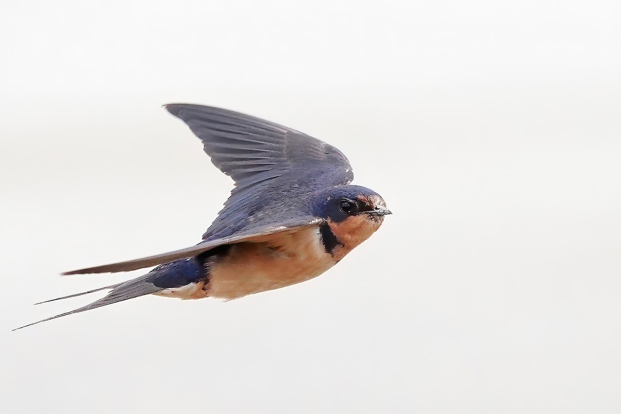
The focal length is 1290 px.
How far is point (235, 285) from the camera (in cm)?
54.2
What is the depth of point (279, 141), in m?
0.655
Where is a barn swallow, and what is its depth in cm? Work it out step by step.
Location: (255, 215)
Edges: (23, 327), (349, 165)
Size in the image = √((349 - 23)² + (327 - 165)²) = 364 px
Real size ≈ 15.5 cm
Distance from the camera = focal length × real size / size in the image = 1290 × 15.5 / 364 = 54.9 cm
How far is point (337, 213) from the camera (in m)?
0.539
